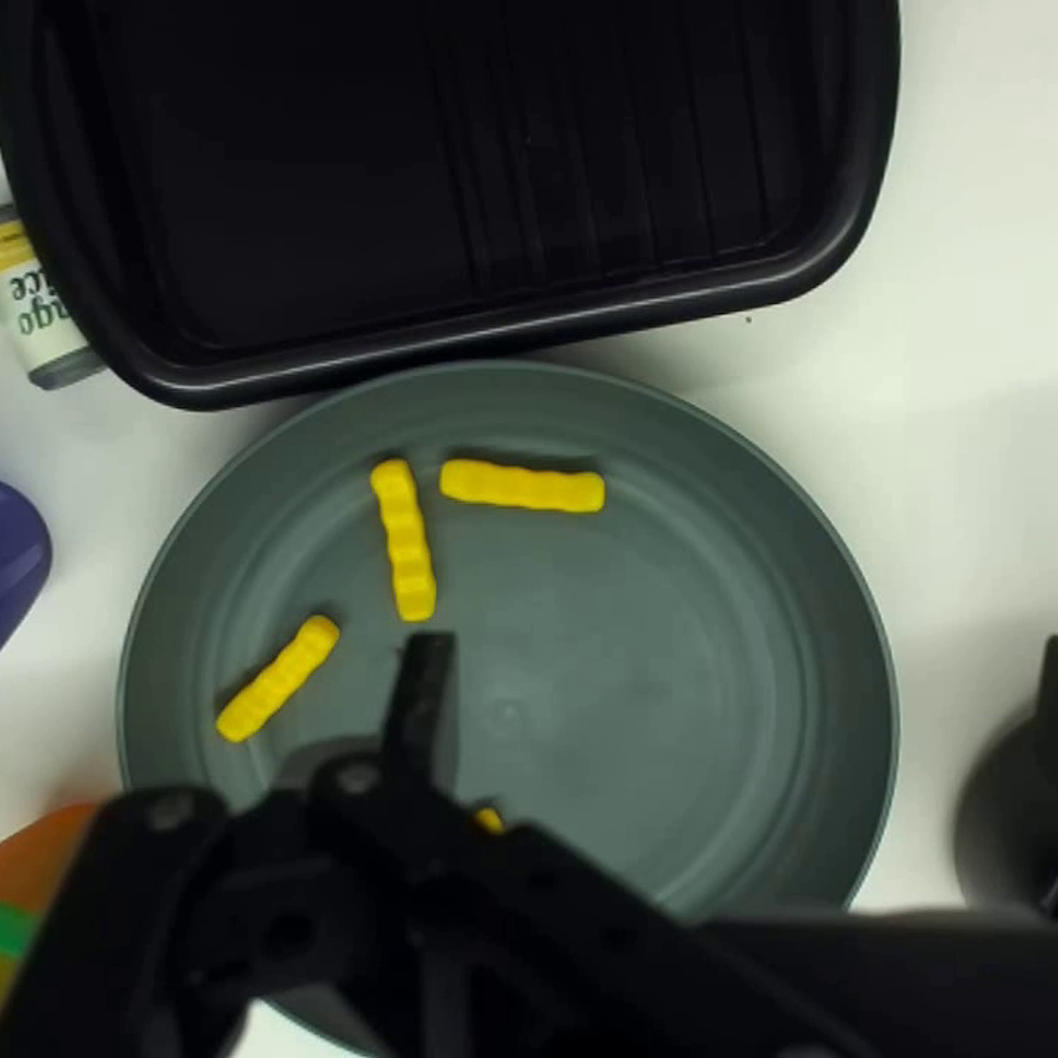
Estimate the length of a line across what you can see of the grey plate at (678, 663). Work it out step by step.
True size ≈ 23.3 cm
Opposite edges: (168, 537), (896, 701)
Size in the image = √((896 - 168)² + (701 - 537)²) = 746 px
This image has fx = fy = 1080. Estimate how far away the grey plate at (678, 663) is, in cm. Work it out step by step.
Depth = focal length · true size / size in the image = 1080 · 23.3 / 746 = 33.7 cm
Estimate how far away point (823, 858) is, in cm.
36.3
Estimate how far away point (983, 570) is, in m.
0.366
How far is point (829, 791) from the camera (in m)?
0.361
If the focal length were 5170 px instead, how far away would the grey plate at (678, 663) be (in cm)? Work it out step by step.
Depth = focal length · true size / size in the image = 5170 · 23.3 / 746 = 161.5 cm
